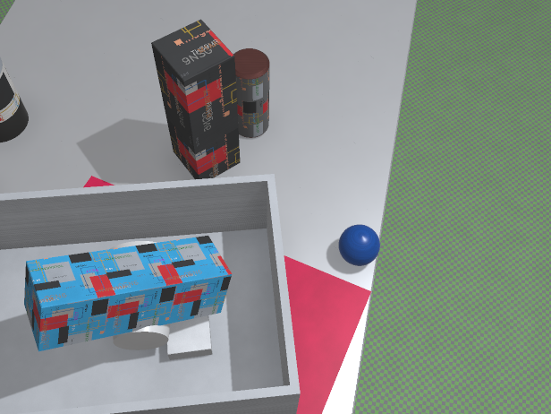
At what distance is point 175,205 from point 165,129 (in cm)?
19.6

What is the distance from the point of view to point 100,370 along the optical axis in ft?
2.510

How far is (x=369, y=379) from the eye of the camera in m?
1.708

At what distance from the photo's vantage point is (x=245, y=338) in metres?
0.787

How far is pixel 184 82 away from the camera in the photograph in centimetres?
71.8

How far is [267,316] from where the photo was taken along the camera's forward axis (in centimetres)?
80.2

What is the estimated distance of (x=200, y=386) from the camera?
0.757 meters

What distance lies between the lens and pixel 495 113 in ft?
7.129

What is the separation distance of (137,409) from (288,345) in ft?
0.524

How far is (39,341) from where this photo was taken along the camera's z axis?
2.137 ft

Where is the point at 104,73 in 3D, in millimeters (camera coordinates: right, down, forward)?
(-262, -203, 1000)

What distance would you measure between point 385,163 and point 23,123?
521mm

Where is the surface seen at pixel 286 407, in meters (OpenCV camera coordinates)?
(0.012, 0.210, 0.681)

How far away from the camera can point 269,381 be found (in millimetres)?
761

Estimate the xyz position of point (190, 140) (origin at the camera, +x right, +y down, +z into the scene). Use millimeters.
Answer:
(-108, -84, 820)
